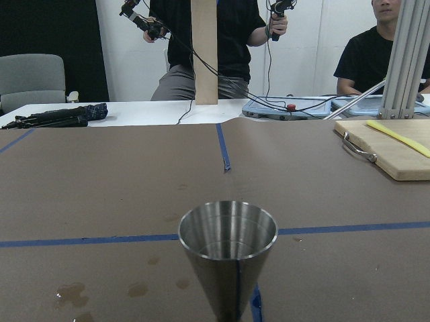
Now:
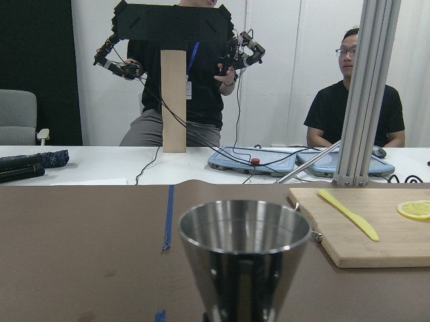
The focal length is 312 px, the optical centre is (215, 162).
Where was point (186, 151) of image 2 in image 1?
[218, 103]
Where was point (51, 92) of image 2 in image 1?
[76, 55]
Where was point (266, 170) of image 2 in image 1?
[302, 115]
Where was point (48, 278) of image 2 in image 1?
[127, 192]
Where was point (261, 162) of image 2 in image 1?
[296, 108]
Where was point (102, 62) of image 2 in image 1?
[128, 13]
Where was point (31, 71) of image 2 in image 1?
[56, 34]
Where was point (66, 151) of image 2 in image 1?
[104, 104]
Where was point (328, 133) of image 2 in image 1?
[359, 83]
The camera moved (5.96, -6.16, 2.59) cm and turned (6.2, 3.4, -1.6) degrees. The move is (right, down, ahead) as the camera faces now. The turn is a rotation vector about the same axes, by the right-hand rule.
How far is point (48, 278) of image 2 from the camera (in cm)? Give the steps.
Same point in image 1: (127, 192)
Lens distortion: small
Without the rotation = (127, 192) rotated by (-6.2, -3.4, 1.6) degrees = (104, 225)
Shift in x = 104 - 48 = 56 px
Pixels from centre = 104 - 215 = -111 px
Depth = (focal length * move right - pixels from centre * move ahead) / shift = (312 * 5.96 - (-111) * 2.59) / 56 = (1859.52 - (-287.49)) / 56 = 2147.01 / 56 = 38.3 cm
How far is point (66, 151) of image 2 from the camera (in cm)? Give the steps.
Same point in image 1: (104, 104)
Lens distortion: small
Without the rotation = (104, 104) rotated by (-6.2, -3.4, 1.6) degrees = (86, 134)
Shift in x = 86 - 66 = 20 px
Pixels from centre = 86 - 215 = -129 px
Depth = (focal length * move right - pixels from centre * move ahead) / shift = (312 * 5.96 - (-129) * 2.59) / 20 = (1859.52 - (-334.11)) / 20 = 2193.63 / 20 = 109.7 cm
